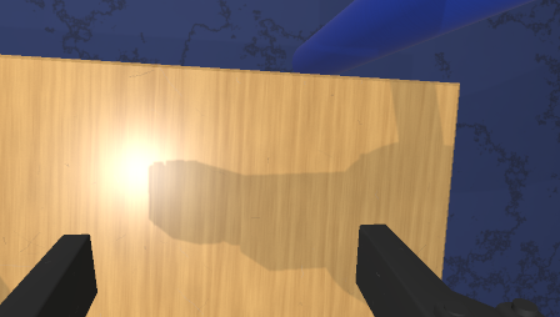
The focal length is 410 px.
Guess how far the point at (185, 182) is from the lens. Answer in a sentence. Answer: The point at (185, 182) lies at roughly 236 mm from the camera.
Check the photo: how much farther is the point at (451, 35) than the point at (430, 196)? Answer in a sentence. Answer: How much farther the point at (451, 35) is than the point at (430, 196) from the camera: 728 mm.
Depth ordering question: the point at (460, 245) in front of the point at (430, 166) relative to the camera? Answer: No.
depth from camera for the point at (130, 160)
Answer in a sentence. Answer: The camera sees the point at (130, 160) at a depth of 229 mm.
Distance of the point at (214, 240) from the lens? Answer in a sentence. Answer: The depth of the point at (214, 240) is 241 mm.
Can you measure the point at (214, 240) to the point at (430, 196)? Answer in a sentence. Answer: The real-world distance between the point at (214, 240) and the point at (430, 196) is approximately 134 mm.
